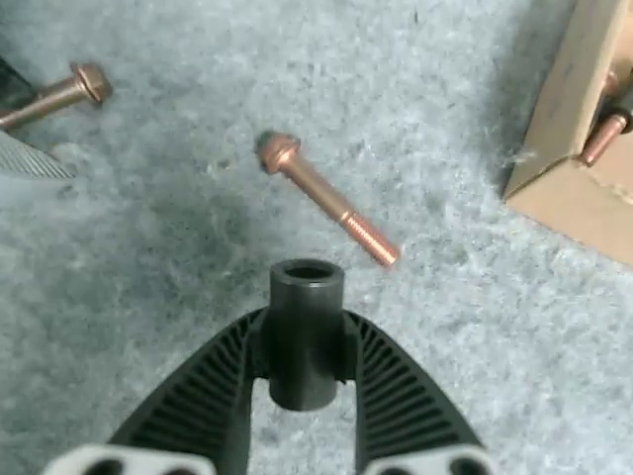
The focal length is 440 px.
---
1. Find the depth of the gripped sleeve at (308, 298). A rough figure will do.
0.11 metres.
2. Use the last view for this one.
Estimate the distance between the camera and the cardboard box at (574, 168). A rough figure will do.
0.16 metres.
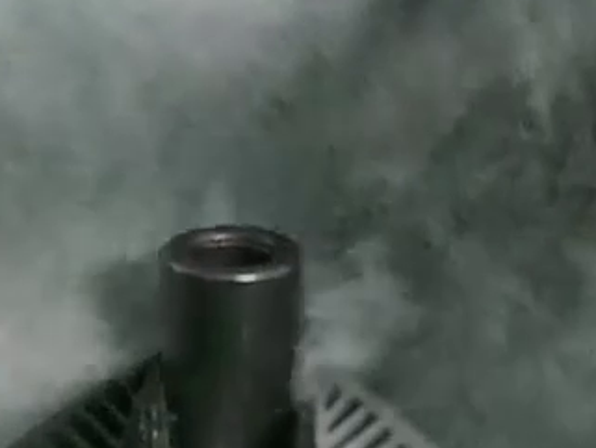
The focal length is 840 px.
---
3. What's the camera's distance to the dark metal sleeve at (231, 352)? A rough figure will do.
0.11 metres.
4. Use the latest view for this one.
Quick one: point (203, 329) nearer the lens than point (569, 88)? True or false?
True.
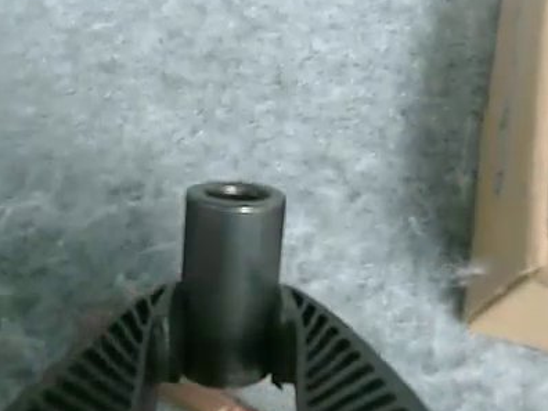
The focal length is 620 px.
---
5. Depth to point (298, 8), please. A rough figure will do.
0.24 metres.
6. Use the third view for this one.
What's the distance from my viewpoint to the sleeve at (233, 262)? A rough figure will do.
0.11 metres.
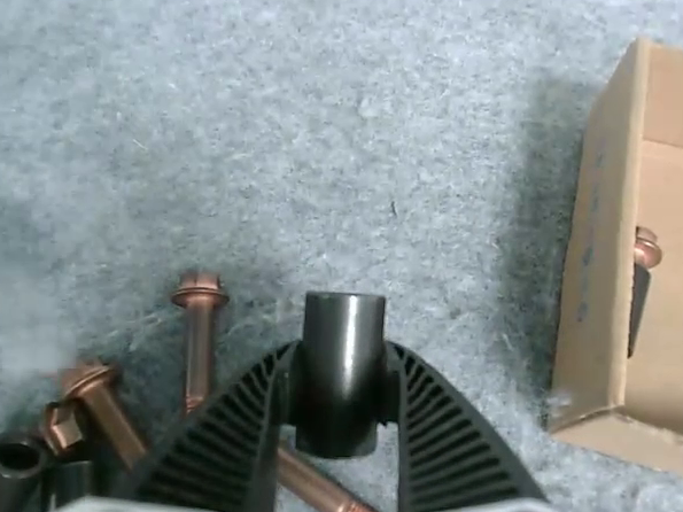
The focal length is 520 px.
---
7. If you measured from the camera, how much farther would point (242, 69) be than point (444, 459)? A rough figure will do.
0.17 metres.
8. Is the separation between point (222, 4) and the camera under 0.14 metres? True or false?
False.
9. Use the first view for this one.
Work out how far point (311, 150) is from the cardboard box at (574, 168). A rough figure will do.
0.10 metres.
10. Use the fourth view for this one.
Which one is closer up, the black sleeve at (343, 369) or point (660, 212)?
The black sleeve at (343, 369).
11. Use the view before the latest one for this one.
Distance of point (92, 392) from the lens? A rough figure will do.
0.09 metres.
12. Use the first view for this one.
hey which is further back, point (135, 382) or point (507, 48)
Point (507, 48).
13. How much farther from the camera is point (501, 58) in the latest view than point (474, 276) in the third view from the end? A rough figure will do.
0.13 metres.
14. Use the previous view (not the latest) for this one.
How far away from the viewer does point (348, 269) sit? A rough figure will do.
0.19 metres.
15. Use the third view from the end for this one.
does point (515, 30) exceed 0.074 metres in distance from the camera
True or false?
True.
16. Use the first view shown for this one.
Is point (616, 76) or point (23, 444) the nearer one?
Point (23, 444).
